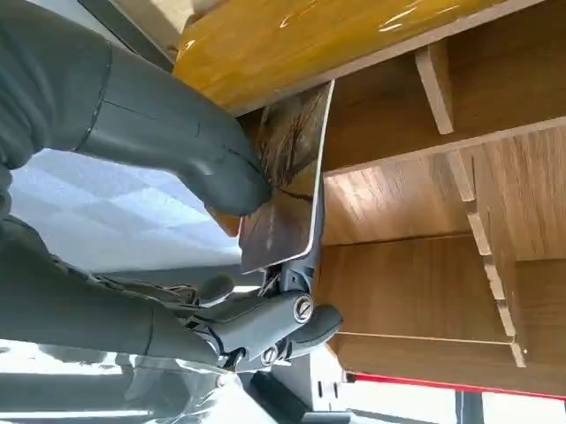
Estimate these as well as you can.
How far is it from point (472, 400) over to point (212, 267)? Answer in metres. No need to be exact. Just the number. 2.37
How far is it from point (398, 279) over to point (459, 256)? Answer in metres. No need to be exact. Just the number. 0.04
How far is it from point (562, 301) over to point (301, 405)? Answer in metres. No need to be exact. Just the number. 1.06
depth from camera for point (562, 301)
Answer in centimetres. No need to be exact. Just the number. 21
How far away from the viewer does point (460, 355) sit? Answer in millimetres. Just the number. 225
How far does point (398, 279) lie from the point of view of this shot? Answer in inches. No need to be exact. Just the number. 9
